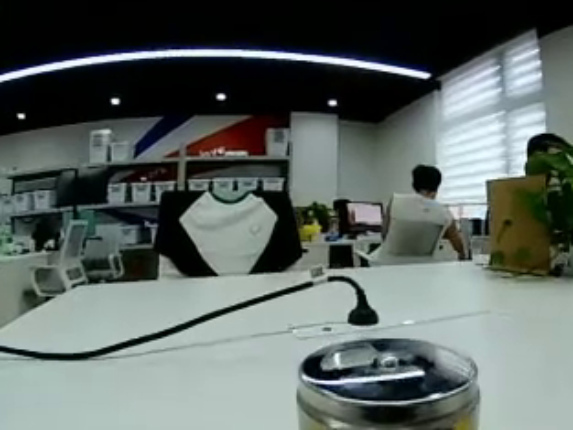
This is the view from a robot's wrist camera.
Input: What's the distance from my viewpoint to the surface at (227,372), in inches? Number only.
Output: 12.5
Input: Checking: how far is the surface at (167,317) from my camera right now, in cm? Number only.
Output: 53.5
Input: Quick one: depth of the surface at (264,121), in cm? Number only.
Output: 523.0
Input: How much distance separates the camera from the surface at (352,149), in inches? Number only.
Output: 217.1
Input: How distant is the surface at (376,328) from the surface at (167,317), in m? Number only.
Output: 0.303
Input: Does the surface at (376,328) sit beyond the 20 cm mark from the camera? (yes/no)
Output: Yes.
